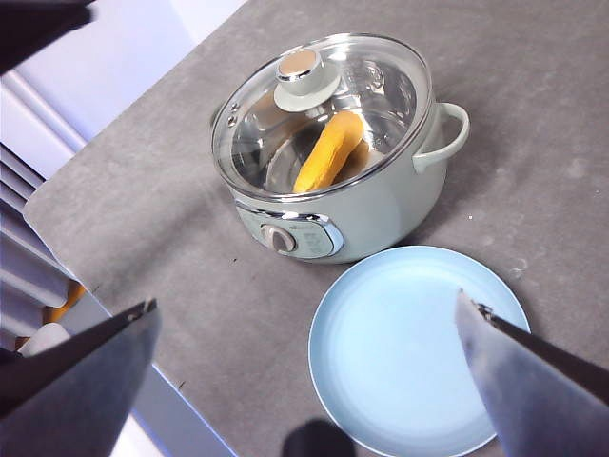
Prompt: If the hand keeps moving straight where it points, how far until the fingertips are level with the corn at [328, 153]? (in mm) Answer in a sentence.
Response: The corn at [328, 153] lies ahead of the gripper tips, along the gripper axis, by 368 mm.

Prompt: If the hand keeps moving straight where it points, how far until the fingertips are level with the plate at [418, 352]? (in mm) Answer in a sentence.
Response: The plate at [418, 352] lies ahead of the gripper tips, along the gripper axis, by 217 mm.

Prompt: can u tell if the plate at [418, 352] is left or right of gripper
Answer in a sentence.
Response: The plate at [418, 352] is positioned to the gripper's right.

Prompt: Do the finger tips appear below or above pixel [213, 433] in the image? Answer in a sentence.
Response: In the image, the finger tips are above pixel [213, 433].

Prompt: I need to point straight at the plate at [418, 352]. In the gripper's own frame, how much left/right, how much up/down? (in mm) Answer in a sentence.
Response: The sideways and vertical offset from the gripper's axis to the plate at [418, 352] is 100 mm right and 182 mm down.

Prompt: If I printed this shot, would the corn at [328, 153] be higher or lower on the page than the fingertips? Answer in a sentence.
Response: In the shot, the corn at [328, 153] appears higher than the fingertips.

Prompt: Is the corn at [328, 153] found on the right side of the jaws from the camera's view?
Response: yep

